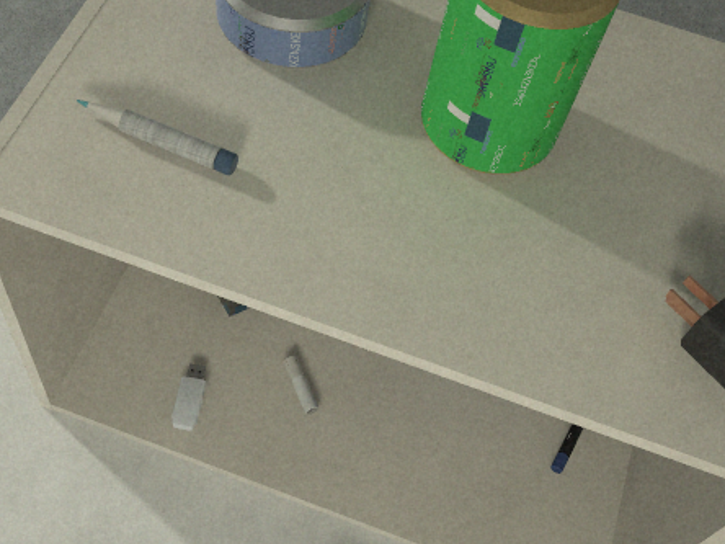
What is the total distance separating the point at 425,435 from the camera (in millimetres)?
698

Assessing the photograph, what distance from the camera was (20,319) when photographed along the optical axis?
22.65 inches

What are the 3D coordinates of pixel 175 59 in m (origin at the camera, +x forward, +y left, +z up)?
(0.529, 0.102, 0.115)

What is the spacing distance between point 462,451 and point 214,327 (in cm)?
20.4

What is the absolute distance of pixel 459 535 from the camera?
663 millimetres

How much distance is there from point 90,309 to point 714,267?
421 mm

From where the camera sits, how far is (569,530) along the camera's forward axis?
67.4cm

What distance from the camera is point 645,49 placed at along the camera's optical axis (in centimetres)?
57.3

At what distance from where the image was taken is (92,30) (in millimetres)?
533

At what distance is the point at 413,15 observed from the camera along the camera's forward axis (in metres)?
0.57

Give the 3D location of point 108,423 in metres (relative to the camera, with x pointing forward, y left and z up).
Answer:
(0.674, 0.179, -0.107)

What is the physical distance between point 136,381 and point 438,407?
220 millimetres

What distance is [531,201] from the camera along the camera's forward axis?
506 mm
